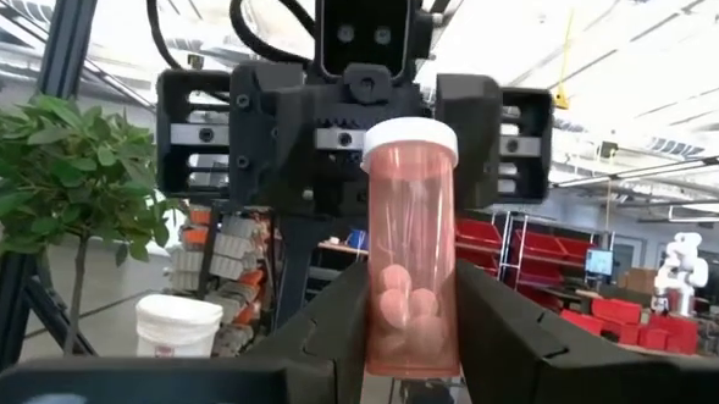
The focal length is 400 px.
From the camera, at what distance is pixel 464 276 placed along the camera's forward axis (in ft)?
0.304

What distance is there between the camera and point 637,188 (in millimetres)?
4608

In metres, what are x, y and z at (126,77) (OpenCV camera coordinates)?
(-2.591, -1.384, 4.426)

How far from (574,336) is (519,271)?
4805 mm

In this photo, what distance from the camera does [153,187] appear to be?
44.2 centimetres

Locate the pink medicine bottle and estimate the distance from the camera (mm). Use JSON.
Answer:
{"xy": [409, 280], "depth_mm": 98}

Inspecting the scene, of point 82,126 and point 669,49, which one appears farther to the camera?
point 669,49

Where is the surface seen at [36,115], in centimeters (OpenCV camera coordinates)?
(-31.6, -8.5, 38.9)

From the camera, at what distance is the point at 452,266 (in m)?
0.101

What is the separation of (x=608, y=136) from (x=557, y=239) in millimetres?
1288

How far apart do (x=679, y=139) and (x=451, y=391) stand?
3732 millimetres

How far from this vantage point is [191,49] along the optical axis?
3972 mm

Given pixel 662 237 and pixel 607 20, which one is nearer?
pixel 607 20

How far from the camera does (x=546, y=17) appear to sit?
10.310 feet

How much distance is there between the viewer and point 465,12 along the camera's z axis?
3.282 meters

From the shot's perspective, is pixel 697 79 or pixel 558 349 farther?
pixel 697 79

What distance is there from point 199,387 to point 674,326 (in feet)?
10.683

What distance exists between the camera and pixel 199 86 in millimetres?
180
